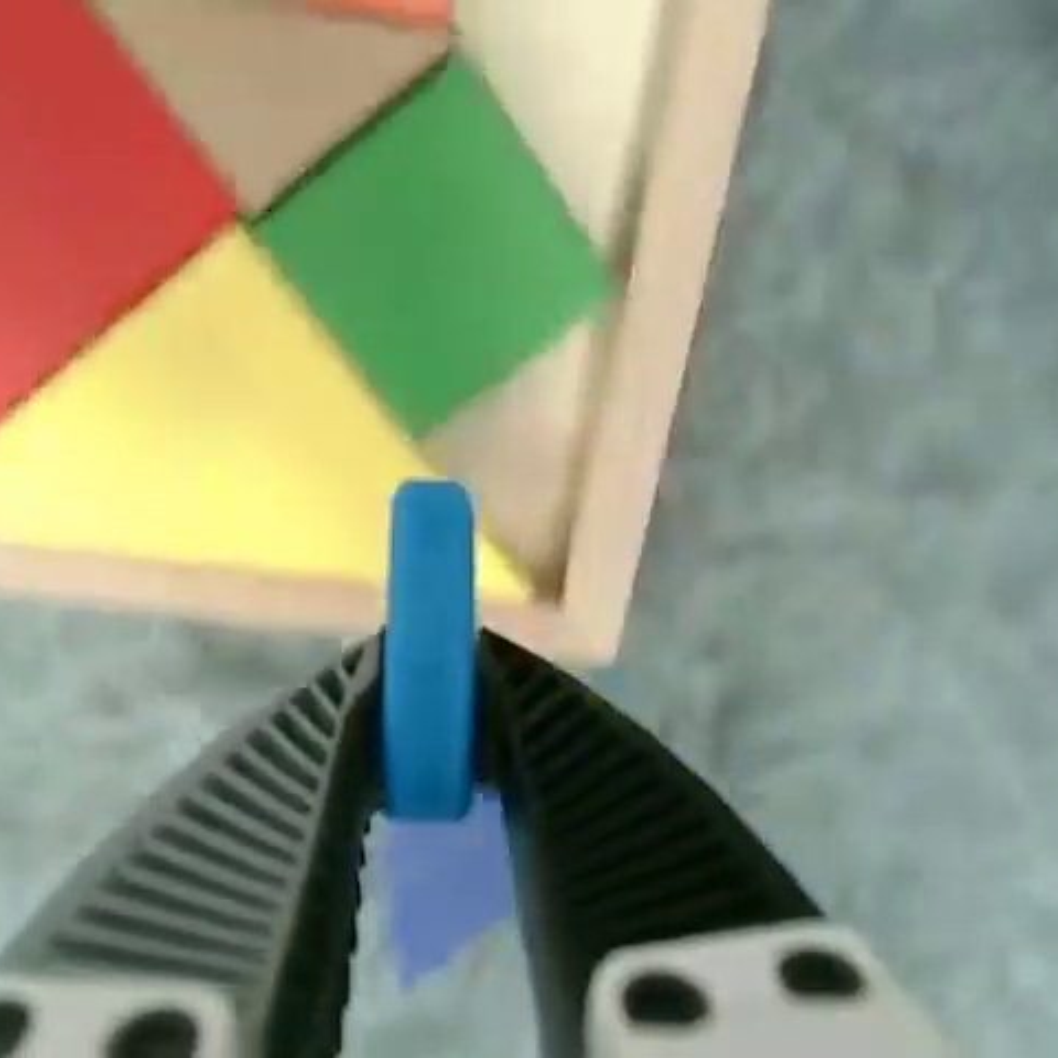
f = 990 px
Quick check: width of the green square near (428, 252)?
about 37 mm
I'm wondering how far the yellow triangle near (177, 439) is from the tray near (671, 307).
about 75 mm
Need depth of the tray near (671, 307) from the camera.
about 141 mm
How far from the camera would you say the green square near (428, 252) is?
about 138 mm
